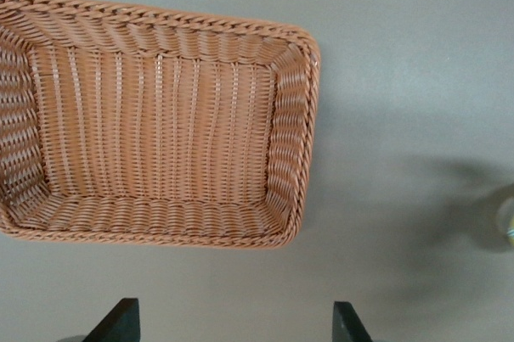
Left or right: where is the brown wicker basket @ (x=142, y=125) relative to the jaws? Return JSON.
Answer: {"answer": "left"}
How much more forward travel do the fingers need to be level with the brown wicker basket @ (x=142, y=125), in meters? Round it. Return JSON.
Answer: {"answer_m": 0.24}
